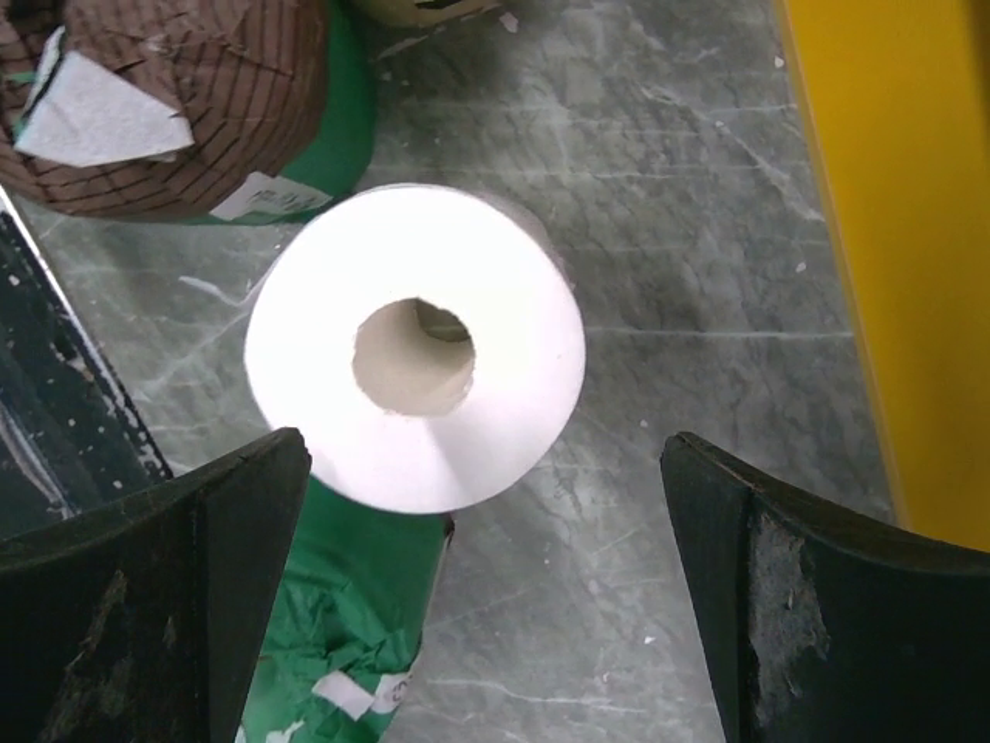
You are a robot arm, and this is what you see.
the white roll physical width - 10.6 cm.
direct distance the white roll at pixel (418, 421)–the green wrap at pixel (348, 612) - 7.2 cm.
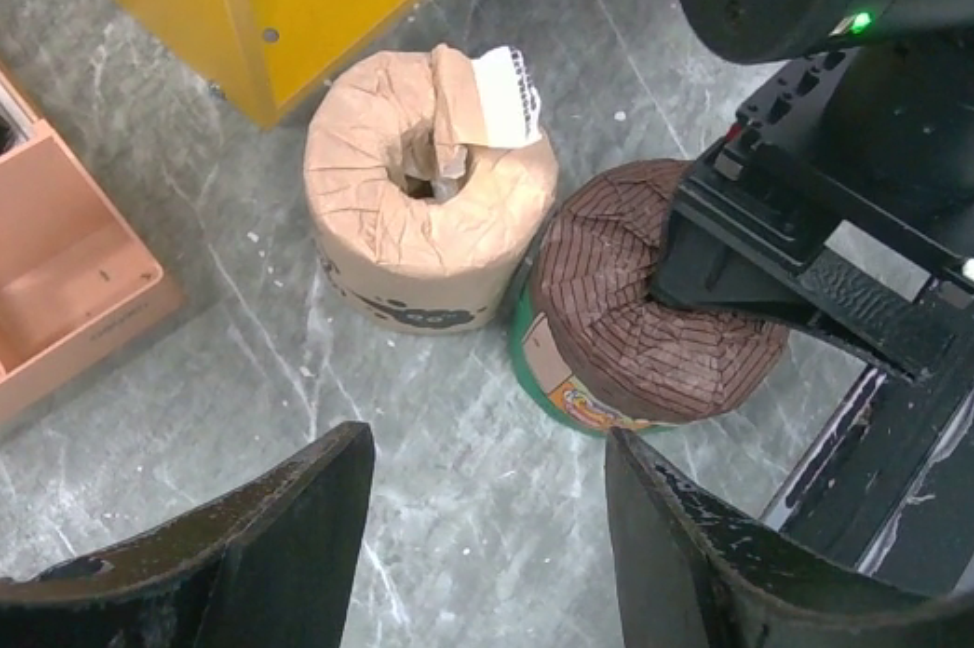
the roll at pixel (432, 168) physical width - 10.7 cm.
